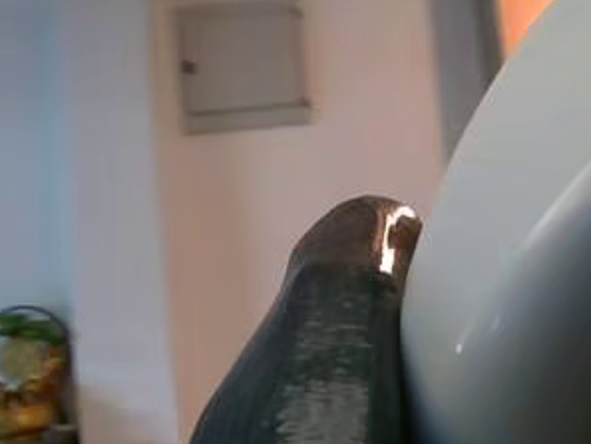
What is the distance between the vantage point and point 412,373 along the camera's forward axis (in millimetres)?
62

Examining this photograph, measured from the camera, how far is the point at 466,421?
5.8cm

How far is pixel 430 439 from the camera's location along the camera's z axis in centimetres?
6.0

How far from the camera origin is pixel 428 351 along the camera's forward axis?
0.201 ft
